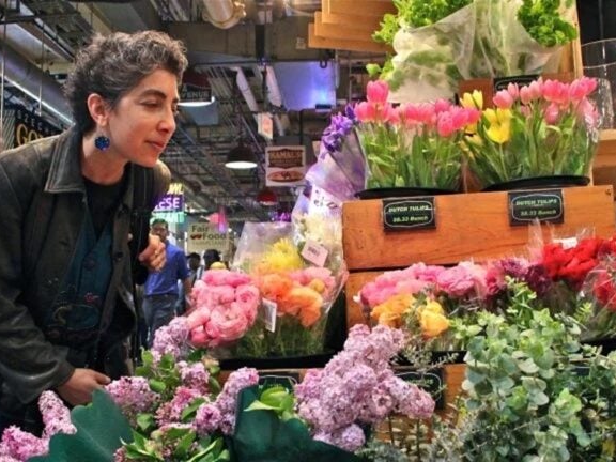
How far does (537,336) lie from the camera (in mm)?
877

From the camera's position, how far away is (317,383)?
0.86 metres

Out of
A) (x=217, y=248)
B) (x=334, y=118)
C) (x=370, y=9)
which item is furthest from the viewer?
(x=217, y=248)

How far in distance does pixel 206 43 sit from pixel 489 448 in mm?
8366

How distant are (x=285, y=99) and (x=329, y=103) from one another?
0.69 meters

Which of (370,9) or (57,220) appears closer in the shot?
(57,220)

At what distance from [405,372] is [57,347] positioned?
94 cm

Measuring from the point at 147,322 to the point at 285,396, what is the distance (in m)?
6.51

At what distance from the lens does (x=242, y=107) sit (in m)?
13.3

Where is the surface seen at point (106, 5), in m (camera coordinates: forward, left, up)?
(7.50, 1.98, 2.21)

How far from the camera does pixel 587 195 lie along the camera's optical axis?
157 cm

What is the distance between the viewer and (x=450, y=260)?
160 centimetres

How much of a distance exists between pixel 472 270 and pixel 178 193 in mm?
15781

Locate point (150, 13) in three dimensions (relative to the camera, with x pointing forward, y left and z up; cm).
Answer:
(796, 164, 226)

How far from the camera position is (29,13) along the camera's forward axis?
817 centimetres

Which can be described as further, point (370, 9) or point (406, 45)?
point (370, 9)

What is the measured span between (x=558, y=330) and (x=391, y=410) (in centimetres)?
23

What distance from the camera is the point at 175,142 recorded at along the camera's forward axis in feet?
48.6

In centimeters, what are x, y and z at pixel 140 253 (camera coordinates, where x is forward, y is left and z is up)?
(201, 44, -6)

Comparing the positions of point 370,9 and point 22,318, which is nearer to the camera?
point 22,318

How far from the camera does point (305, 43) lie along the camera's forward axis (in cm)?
881

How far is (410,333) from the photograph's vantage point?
112 centimetres

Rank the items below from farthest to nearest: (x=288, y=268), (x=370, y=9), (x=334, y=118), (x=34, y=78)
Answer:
(x=34, y=78) > (x=370, y=9) > (x=334, y=118) > (x=288, y=268)
